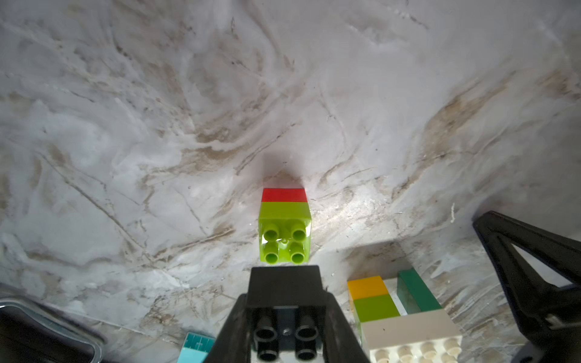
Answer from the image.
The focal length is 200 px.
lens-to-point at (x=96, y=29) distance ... 11.3 centimetres
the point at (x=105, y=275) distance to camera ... 18.7 centimetres
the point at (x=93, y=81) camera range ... 12.3 centimetres
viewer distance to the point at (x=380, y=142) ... 14.0 centimetres
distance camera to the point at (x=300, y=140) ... 13.9 centimetres
